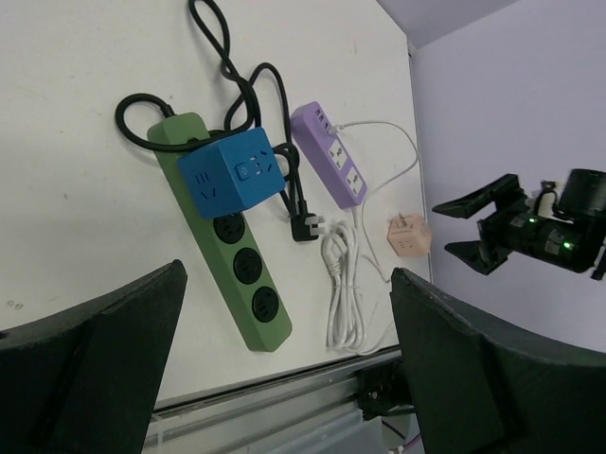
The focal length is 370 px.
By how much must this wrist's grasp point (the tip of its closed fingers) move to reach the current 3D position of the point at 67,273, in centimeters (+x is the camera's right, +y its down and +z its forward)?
(-16.9, 1.6, 12.5)

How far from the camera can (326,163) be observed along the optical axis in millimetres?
506

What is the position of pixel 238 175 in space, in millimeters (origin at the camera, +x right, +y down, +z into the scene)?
(-50, -43, 295)

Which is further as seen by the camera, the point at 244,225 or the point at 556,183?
the point at 556,183

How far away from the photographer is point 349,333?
0.493 metres

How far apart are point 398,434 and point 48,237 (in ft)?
1.863

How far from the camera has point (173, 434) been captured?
1.038ft

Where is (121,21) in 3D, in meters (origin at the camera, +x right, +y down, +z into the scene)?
(-0.164, -0.190, 0.334)

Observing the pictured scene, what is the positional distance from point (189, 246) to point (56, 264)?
114 millimetres

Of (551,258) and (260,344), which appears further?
(551,258)

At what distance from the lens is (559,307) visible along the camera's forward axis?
0.698 m

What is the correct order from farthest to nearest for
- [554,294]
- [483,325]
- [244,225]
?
[554,294] > [244,225] > [483,325]

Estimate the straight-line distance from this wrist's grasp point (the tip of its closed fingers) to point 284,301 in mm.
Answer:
303

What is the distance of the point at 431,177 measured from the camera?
893mm

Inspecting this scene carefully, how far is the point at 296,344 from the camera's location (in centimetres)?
44.9

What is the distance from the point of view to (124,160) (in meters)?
0.319

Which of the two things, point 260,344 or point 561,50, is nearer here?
point 260,344

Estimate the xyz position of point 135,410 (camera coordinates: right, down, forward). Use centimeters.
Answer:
(-4.8, 5.3, 10.7)

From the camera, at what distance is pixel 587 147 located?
0.695 meters

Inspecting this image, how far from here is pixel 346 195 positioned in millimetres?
536

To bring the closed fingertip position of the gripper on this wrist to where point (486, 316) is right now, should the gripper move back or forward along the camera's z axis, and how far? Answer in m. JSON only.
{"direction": "back", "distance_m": 0.054}

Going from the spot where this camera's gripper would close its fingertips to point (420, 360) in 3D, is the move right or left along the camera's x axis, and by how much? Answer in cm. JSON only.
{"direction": "right", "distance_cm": 4.2}

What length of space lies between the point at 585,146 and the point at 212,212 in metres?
0.737

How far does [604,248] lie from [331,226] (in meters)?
0.333

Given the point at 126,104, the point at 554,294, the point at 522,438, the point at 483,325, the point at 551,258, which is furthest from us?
the point at 554,294

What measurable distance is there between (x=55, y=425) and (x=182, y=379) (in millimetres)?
281

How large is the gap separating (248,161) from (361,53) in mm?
491
